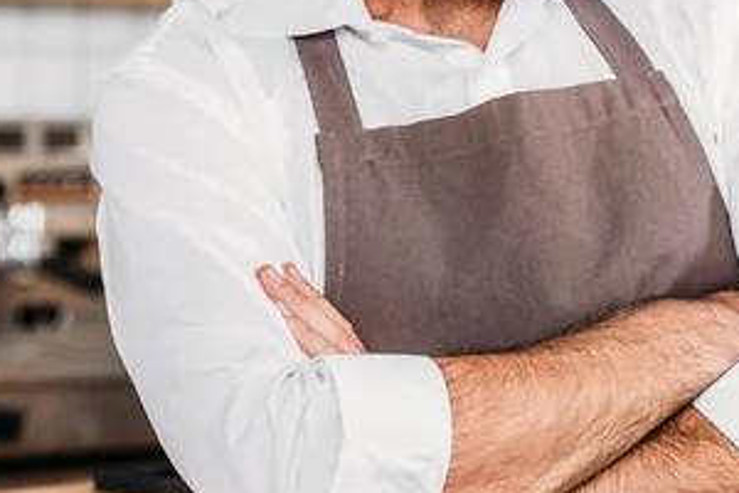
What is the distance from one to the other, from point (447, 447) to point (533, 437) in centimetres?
7

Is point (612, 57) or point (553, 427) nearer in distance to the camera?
point (553, 427)

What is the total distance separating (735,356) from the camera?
1.63 metres

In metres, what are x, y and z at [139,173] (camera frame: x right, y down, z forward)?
(-0.17, -0.05, 1.63)

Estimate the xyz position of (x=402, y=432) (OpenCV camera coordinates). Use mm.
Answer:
(22, 124, 1446)

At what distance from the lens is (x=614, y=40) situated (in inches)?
70.4

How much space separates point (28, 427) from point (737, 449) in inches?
80.8

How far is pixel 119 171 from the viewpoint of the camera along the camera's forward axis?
5.38 ft

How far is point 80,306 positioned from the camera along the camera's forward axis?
365 centimetres

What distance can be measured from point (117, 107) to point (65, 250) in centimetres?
200

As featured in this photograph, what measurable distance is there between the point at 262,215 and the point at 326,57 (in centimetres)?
18

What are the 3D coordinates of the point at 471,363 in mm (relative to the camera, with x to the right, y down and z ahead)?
(71, 81, 1506)

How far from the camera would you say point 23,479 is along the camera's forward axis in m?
3.55

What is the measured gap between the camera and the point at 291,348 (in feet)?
5.02

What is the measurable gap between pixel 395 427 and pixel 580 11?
514 millimetres

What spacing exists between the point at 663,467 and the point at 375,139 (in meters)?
0.33

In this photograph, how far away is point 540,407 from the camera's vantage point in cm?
150

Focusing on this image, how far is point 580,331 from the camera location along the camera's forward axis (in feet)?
5.33

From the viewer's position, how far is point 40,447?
3477 millimetres
